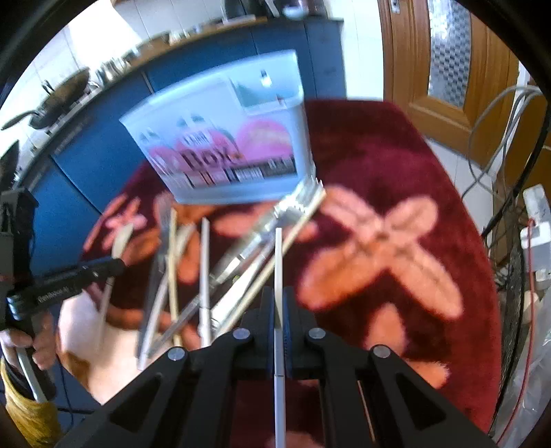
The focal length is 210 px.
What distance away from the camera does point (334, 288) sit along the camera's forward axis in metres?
0.154

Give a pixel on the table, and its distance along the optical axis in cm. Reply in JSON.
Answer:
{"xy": [367, 149], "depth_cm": 25.1}

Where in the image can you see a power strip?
[537, 214]

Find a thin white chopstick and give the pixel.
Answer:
(278,255)

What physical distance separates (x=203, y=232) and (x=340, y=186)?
0.159m

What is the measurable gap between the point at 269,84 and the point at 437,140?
148.3cm

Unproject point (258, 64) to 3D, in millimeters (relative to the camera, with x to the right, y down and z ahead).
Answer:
(-18, -174, 158)

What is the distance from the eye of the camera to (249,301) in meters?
0.163

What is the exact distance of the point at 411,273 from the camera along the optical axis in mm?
145

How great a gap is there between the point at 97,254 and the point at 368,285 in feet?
1.193

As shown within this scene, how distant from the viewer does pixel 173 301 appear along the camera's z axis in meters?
0.175

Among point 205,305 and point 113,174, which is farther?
point 113,174

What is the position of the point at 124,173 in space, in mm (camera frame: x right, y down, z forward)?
(-506, -218, 542)

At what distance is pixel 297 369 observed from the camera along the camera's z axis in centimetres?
6.4

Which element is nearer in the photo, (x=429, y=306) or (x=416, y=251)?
(x=429, y=306)

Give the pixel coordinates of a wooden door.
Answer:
(447, 69)

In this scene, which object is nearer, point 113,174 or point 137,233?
point 137,233

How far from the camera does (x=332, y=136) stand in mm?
281

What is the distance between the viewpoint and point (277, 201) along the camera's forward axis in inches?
8.76

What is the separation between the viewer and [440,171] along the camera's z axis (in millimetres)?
206

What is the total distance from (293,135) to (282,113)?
2.3 centimetres
